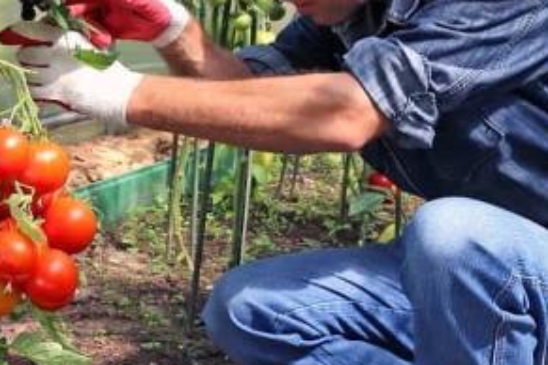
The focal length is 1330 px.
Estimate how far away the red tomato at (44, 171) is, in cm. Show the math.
Opposite edges: (57, 143), (35, 196)
True size: about 6.8 cm
Size in the image = sqrt((57 - 35)^2 + (196 - 143)^2) = 57 px
Depth = focal length * true size / size in the image = 1330 * 6.8 / 57 = 158.7 cm
